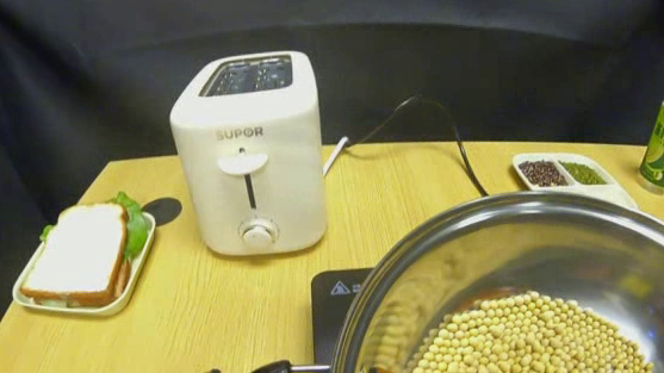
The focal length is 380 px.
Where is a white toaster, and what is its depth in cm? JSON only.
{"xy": [246, 126], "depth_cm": 25.8}
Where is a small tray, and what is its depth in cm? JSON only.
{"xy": [45, 305], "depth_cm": 27.6}
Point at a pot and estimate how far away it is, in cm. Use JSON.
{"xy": [570, 246], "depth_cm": 20.5}
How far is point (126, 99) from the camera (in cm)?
51.1
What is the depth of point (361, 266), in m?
0.34
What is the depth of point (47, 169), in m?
0.56
